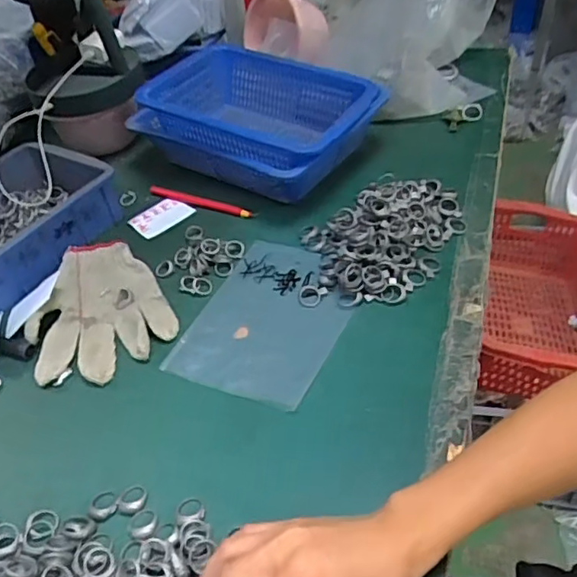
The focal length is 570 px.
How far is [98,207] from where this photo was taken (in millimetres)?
709

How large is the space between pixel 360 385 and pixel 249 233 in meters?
0.258

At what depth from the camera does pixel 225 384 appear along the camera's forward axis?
52.2cm

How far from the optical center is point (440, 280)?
0.583m

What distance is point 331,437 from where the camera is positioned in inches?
19.00

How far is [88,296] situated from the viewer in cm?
62.3

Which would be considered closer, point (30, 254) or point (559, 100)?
point (30, 254)

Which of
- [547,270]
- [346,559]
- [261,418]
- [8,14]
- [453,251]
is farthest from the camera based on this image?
[547,270]

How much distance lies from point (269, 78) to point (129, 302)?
1.352 ft

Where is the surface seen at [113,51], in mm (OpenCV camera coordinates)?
(-252, -341, 816)

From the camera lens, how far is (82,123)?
2.725ft

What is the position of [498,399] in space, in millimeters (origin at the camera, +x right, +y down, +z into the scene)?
(389, 205, 1052)

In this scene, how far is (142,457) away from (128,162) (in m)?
0.544

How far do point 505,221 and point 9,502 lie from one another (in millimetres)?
1104

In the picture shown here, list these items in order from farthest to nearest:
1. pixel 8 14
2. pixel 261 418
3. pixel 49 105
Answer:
pixel 8 14
pixel 49 105
pixel 261 418

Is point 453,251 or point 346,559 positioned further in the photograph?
point 453,251

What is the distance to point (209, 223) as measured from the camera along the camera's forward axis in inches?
28.23

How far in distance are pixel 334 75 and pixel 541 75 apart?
1.752 m

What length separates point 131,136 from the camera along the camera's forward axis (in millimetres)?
848

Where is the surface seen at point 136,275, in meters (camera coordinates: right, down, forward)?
(-0.172, -0.015, 0.643)

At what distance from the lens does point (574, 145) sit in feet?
4.620

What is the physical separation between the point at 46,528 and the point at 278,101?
2.061 feet

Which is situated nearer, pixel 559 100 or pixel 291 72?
pixel 291 72
